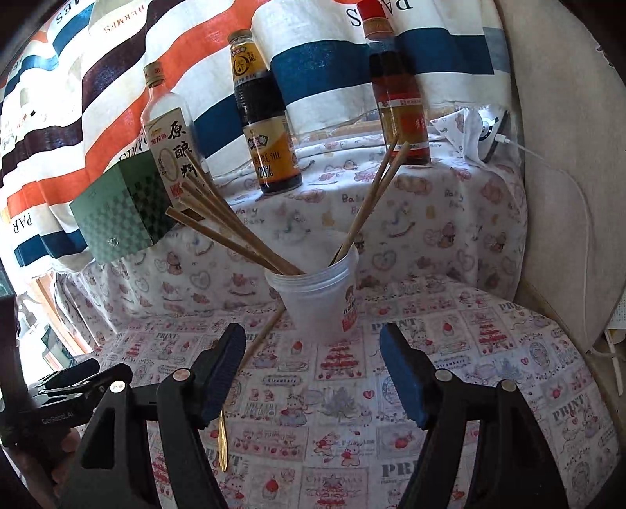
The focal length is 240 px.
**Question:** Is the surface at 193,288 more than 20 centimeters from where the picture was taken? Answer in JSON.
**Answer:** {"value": true}

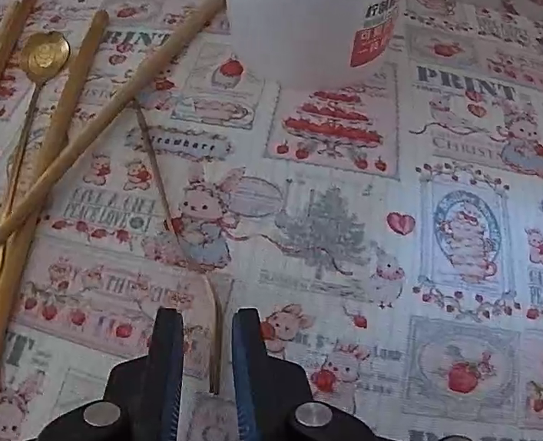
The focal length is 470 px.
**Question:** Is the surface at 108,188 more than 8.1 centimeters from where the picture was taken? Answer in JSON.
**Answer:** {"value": true}

